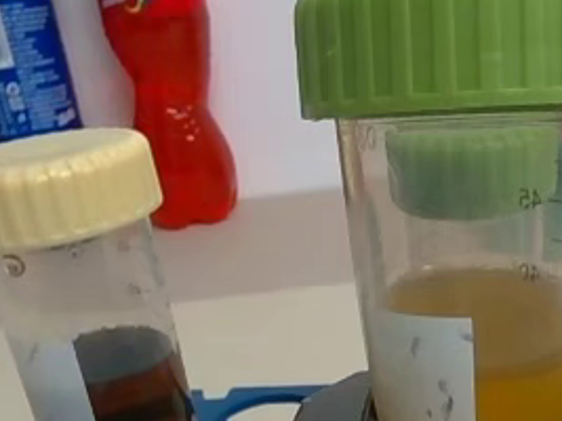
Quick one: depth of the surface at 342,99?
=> About 77 mm.
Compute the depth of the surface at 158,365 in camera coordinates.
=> About 158 mm.
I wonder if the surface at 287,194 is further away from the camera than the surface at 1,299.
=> Yep.
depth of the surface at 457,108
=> About 71 mm.
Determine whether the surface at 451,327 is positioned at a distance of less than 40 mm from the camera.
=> Nope.
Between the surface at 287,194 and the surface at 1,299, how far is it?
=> About 439 mm.
